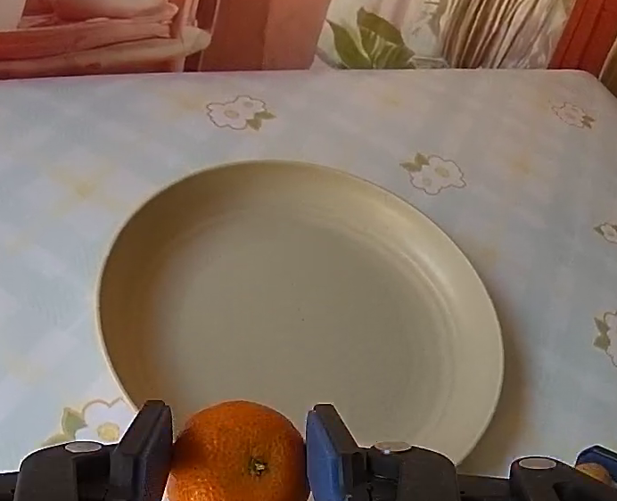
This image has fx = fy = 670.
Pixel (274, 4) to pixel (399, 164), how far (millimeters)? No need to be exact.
226 millimetres.
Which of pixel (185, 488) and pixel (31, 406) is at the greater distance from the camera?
Pixel (31, 406).
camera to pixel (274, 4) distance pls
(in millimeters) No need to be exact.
571 millimetres.
